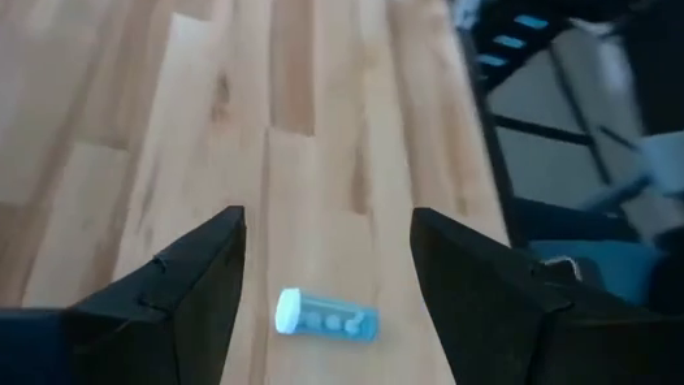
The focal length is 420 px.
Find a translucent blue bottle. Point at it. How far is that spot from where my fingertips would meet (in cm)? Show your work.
Where the fingertips would meet: pixel (337, 228), depth ≈ 11.0 cm
Translucent blue bottle: pixel (334, 319), depth ≈ 27.3 cm
Forward = object depth - fingertip depth = 27.3 - 11.0 = 16.3 cm
Right of the fingertips ≈ 1.4 cm
Down from the fingertips ≈ 8.8 cm
Straight-line distance = √(forward² + right² + down²) = √(16.3² + 1.4² + 8.8²) = 18.6 cm
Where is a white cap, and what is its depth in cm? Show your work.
Position in the image: (288, 312)
Opposite edges: (286, 334), (290, 288)
Span in the image = √((290 - 286)² + (334 - 288)²) = 46 px
Physical span ≈ 2.8 cm
Depth = focal length × physical span / span in the image = 420 × 2.8 / 46 = 25.6 cm
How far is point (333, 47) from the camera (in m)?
0.417
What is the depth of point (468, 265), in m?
0.079
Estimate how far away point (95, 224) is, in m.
0.265
